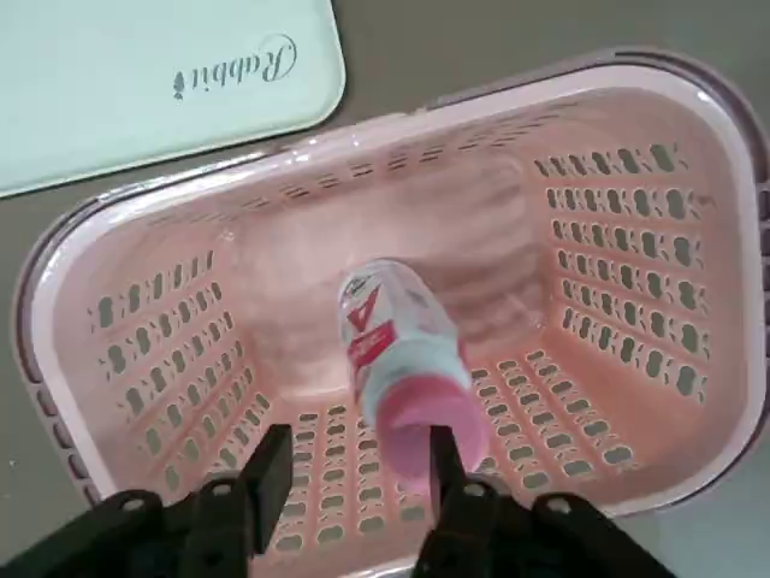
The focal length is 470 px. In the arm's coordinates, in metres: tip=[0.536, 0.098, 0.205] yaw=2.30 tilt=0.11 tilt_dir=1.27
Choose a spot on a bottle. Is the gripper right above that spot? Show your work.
Bottle: at (410, 376)
Going straight down, the gripper lands at: (362, 445)
Error right in the image ≈ 0.018 m
Error up in the image ≈ 0.019 m
Image right, in the arm's axes = (cos(yaw), sin(yaw)) = (cos(2.30), sin(2.30)) = (-0.666, 0.746)
Image up, in the arm's axes = (-sin(yaw), cos(yaw)) = (-0.746, -0.666)
Move = error right × image right + error up × image up = 0.018 × (-0.666, 0.746) + 0.019 × (-0.746, -0.666) = (-0.026, 0.001) m
Target = tip + move = (0.536, 0.098) + (-0.026, 0.001) = (0.510, 0.099) m
Length of the move = √((-0.026)² + 0.001²) = 0.026 m
Lined up (within 0.02 m)? 0.026 ≥ 0.02, so no
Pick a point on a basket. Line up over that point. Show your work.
Basket: at (573, 205)
Going straight down, the gripper lands at: (362, 445)
Error right in the image ≈ 0.133 m
Error up in the image ≈ 0.074 m
Image right, in the arm's axes = (cos(yaw), sin(yaw)) = (cos(2.30), sin(2.30)) = (-0.666, 0.746)
Image up, in the arm's axes = (-sin(yaw), cos(yaw)) = (-0.746, -0.666)
Move = error right × image right + error up × image up = 0.133 × (-0.666, 0.746) + 0.074 × (-0.746, -0.666) = (-0.144, 0.050) m
Target = tip + move = (0.536, 0.098) + (-0.144, 0.050) = (0.392, 0.148) m
Length of the move = √((-0.144)² + 0.050²) = 0.152 m
Lined up already (within 0.02 m)? 0.152 ≥ 0.02, so no
